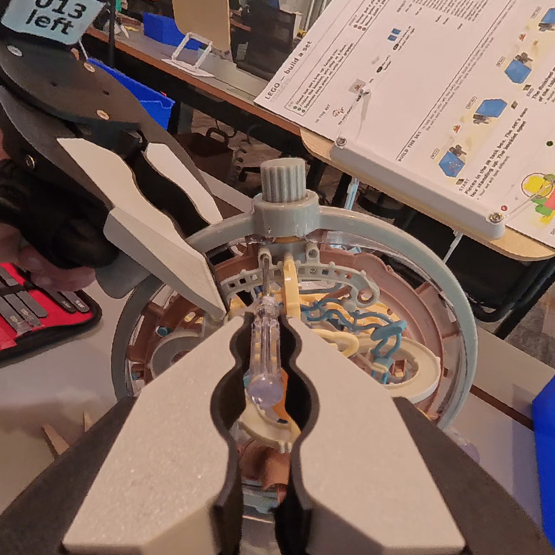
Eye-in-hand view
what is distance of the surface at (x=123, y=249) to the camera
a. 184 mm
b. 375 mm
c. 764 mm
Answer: a.
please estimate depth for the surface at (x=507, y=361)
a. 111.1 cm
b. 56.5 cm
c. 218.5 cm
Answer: b.
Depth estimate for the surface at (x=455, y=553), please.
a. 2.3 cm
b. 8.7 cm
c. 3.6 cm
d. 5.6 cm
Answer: d.
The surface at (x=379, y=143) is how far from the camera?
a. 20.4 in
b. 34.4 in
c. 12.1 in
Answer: a.
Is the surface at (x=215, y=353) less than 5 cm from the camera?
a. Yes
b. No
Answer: b.
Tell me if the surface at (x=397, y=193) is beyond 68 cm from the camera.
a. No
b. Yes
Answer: a.
